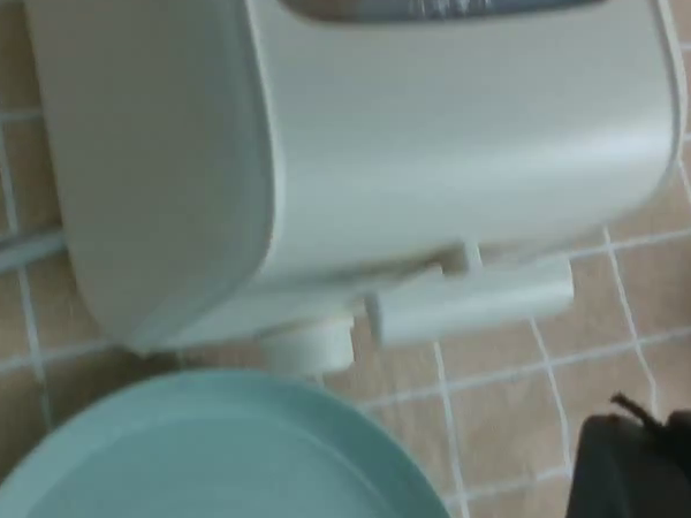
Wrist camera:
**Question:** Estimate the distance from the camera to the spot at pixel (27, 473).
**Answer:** 31.3 centimeters

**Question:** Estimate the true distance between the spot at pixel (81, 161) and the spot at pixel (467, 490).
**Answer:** 20.0 centimeters

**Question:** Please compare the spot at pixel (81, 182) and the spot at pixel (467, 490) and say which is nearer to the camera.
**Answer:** The spot at pixel (81, 182)

